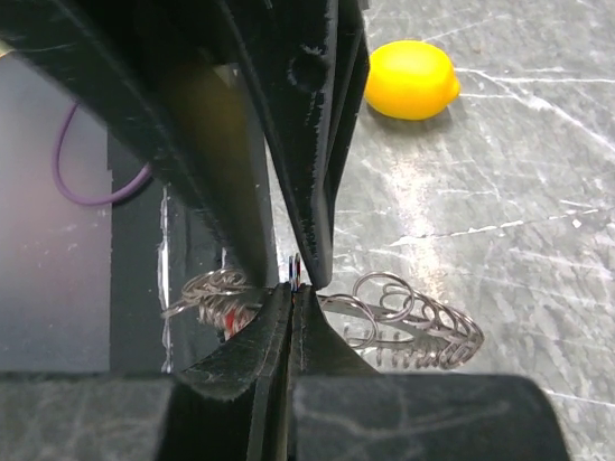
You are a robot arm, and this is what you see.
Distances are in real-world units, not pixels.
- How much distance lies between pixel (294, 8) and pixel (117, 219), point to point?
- roughly 39.5 centimeters
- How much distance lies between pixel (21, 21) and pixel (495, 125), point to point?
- roughly 40.4 centimeters
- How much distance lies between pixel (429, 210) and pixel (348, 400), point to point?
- roughly 37.0 centimeters
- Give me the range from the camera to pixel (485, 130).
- Somewhere near 40.6 centimeters.
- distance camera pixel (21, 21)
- Somewhere near 7.7 centimeters.
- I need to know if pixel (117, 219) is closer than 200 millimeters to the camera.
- No
